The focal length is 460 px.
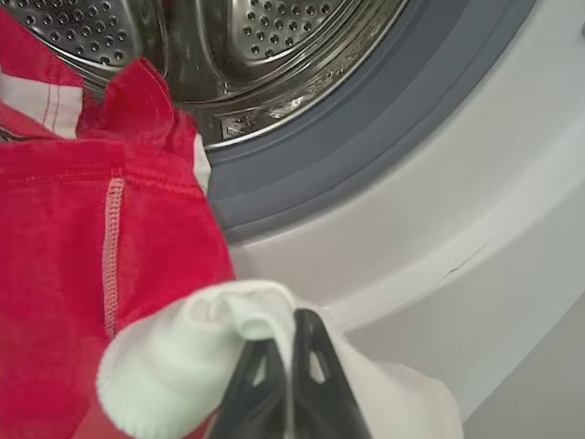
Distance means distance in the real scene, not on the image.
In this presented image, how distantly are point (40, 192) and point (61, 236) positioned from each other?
1.9 centimetres

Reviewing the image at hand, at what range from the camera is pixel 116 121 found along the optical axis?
10.94 inches

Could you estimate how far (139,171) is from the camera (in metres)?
0.20

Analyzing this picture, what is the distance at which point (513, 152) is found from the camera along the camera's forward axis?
0.23 m

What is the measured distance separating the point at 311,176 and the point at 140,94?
0.12 m

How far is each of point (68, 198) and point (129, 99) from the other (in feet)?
0.38

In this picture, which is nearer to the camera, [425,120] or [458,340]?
[425,120]

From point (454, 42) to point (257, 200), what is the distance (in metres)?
0.11

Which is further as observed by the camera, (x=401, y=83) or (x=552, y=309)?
(x=552, y=309)

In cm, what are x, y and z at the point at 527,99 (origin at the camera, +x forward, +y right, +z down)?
(22.0, 11.3, -5.7)

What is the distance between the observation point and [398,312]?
271 mm

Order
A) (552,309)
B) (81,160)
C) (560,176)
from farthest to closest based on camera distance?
(552,309) > (560,176) > (81,160)

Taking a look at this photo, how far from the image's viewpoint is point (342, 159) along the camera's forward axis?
224mm

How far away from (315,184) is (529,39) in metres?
0.11

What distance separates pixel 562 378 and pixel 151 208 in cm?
71.4

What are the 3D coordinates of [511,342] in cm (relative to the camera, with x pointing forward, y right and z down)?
(32.0, 16.2, 9.1)

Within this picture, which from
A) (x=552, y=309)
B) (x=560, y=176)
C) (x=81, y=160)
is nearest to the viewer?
(x=81, y=160)

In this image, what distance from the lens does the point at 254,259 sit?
253 mm

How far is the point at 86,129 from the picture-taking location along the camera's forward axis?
268 mm

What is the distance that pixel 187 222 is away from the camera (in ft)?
0.67

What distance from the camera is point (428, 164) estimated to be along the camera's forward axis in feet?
0.77

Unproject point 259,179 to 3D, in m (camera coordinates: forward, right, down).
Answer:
(0.238, -0.017, -0.020)
